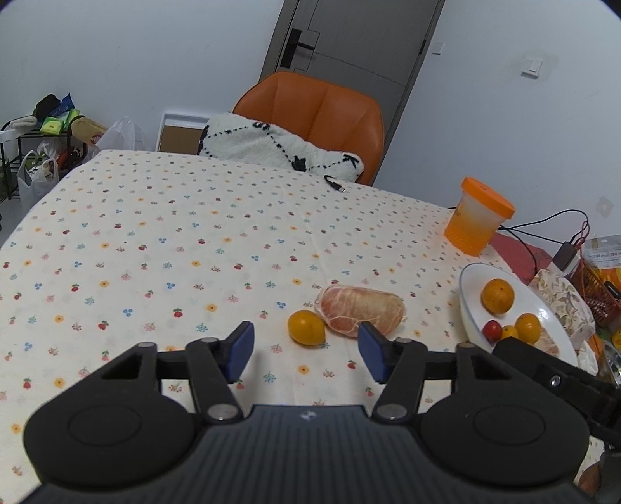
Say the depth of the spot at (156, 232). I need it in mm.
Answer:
The camera is 244 millimetres from the spot at (156, 232).
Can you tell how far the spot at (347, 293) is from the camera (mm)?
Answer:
Close to 212 millimetres.
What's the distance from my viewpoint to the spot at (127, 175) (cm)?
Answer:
It's about 30.7 centimetres away.
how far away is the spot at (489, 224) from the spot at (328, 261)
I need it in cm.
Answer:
Looks like 28.4 centimetres.
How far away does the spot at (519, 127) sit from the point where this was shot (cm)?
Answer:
It's about 80.8 centimetres away.
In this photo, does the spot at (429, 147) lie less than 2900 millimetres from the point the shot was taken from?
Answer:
yes
